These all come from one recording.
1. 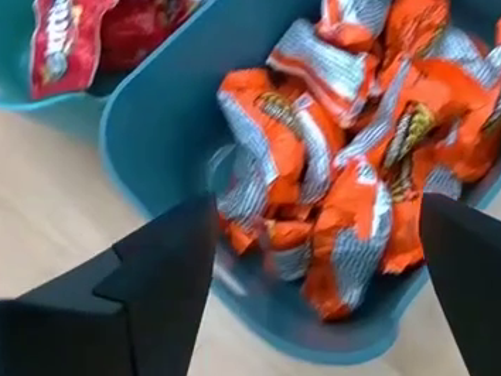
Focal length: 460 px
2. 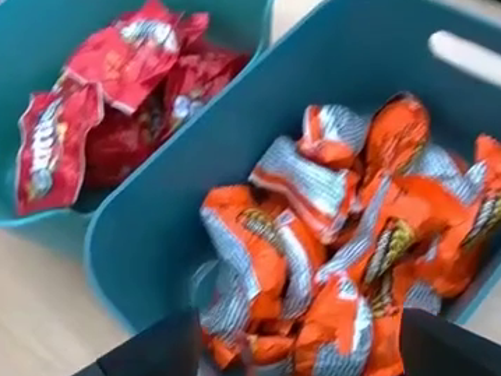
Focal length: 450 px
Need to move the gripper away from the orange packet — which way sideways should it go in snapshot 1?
left
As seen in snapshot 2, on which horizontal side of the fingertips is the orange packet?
right
